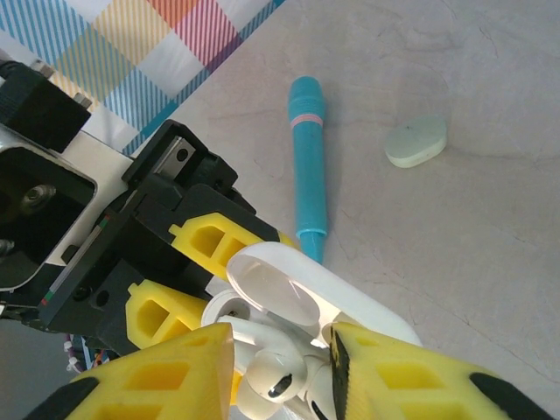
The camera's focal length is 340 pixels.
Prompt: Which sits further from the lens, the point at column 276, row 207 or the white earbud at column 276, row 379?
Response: That's the point at column 276, row 207.

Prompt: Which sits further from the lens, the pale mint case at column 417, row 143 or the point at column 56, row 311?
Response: That's the pale mint case at column 417, row 143.

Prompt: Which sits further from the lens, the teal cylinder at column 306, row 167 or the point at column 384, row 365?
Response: That's the teal cylinder at column 306, row 167.

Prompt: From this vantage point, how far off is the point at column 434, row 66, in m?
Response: 0.382m.

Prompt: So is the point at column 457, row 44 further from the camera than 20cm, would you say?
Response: yes

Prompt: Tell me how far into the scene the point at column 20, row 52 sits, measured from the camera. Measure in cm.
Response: The point at column 20, row 52 sits about 48.8cm away.

